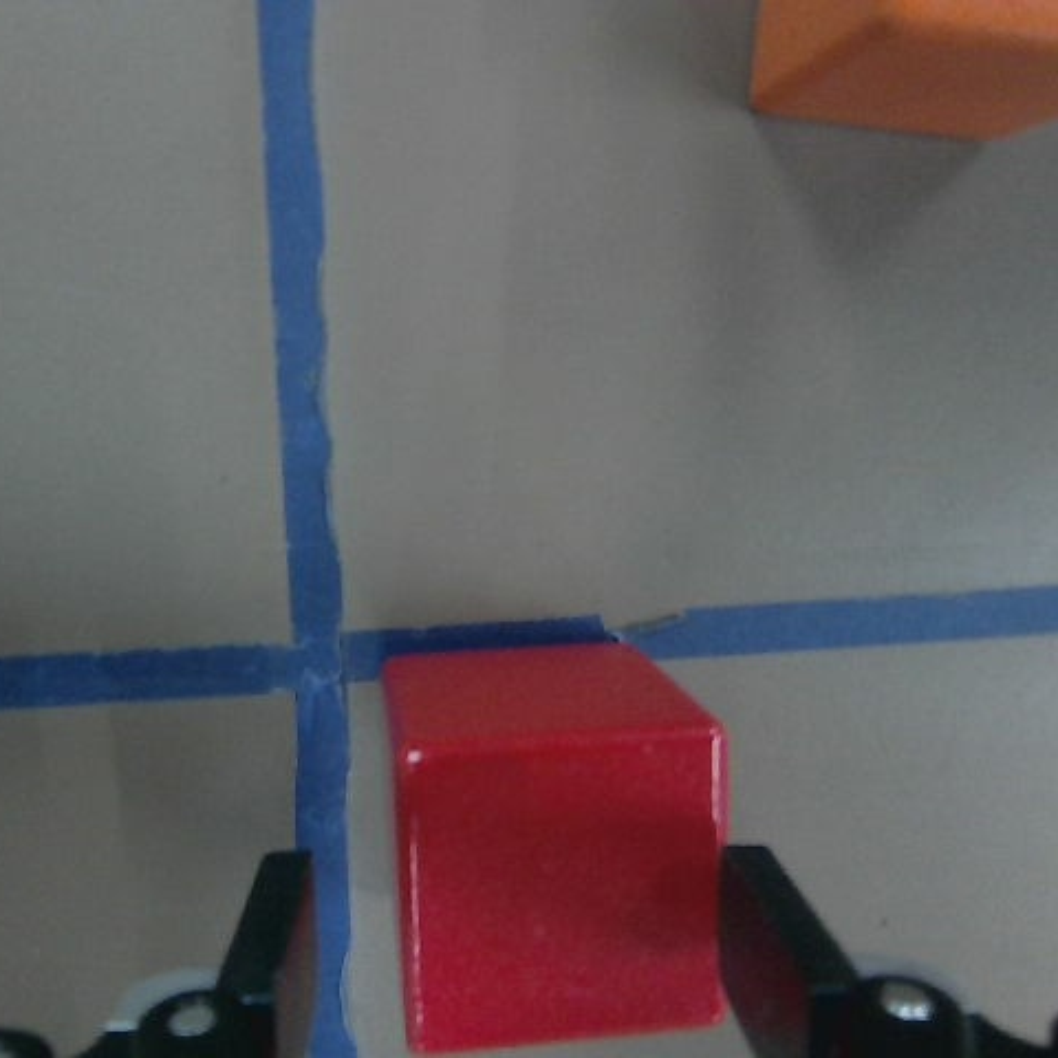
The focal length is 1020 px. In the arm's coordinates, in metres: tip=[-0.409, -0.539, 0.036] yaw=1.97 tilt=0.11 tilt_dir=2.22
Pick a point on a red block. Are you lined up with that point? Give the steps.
Red block: pixel (556, 770)
Where the gripper would land: (512, 899)
Gap right in the picture: about 0.005 m
Gap up in the picture: about 0.024 m
Picture right, in the arm's axes = (cos(yaw), sin(yaw)) = (cos(1.97), sin(1.97)) = (-0.389, 0.921)
Picture up, in the arm's axes = (-sin(yaw), cos(yaw)) = (-0.921, -0.389)
Move = gap right * picture right + gap up * picture up = 0.005 * (-0.389, 0.921) + 0.024 * (-0.921, -0.389) = (-0.024, -0.005) m
Goal = tip + move = (-0.409, -0.539) + (-0.024, -0.005) = (-0.433, -0.544) m
Length of the move = sqrt((-0.024)^2 + (-0.005)^2) = 0.025 m
Lined up (within 0.02 m)? 0.025 >= 0.02, so no
